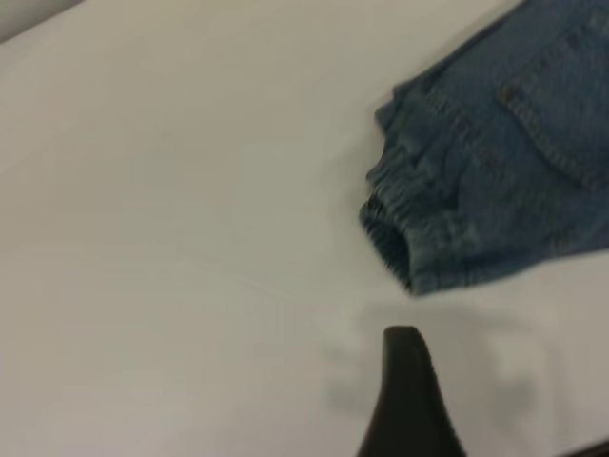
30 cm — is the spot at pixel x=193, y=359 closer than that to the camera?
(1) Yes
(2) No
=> 2
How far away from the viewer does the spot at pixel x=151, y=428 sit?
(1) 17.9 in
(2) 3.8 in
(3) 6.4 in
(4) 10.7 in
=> 1
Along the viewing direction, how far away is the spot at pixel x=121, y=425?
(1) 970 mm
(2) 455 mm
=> 2
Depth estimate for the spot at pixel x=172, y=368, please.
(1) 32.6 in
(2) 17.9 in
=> 2
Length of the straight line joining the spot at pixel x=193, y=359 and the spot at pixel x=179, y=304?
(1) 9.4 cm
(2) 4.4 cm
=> 2
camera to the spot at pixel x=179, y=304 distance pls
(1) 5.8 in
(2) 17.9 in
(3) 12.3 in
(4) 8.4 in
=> 2
